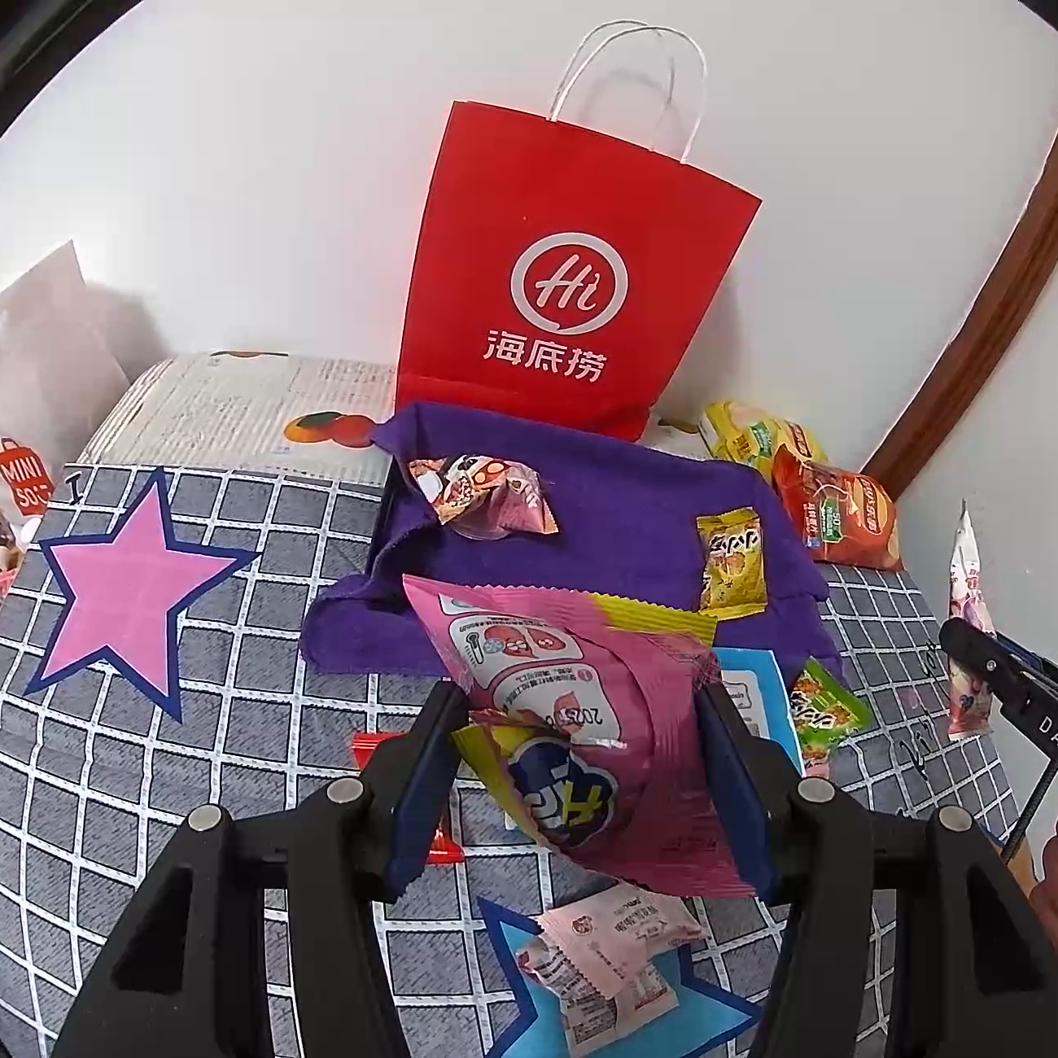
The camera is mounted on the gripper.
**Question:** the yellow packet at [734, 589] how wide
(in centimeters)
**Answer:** 4.3 centimeters.

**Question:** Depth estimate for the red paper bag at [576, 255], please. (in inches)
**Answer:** 11.7 inches.

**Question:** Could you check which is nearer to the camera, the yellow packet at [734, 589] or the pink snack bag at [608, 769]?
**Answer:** The pink snack bag.

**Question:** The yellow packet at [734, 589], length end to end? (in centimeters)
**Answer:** 8.1 centimeters.

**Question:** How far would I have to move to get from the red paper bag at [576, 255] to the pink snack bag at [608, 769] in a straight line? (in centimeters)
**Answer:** 32.5 centimeters.

